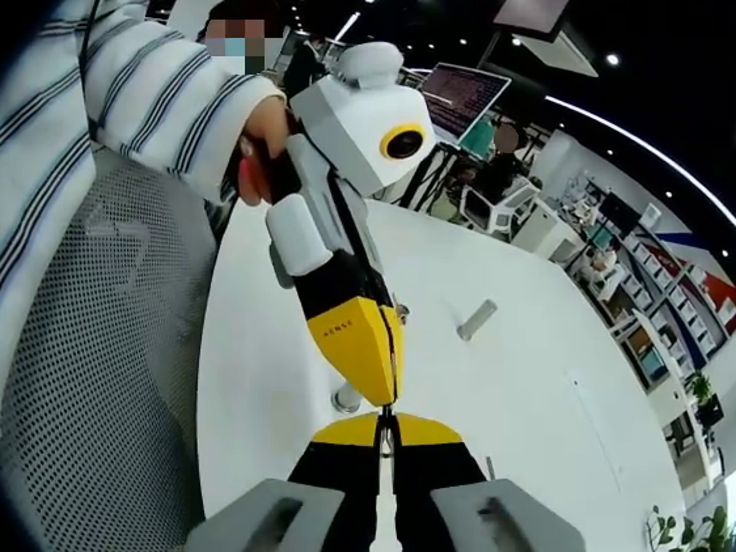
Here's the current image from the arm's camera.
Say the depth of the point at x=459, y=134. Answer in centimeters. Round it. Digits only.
59

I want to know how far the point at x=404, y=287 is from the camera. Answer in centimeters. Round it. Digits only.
40

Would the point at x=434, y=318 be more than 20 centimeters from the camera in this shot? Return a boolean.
true

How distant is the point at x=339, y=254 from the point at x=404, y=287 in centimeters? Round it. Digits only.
29

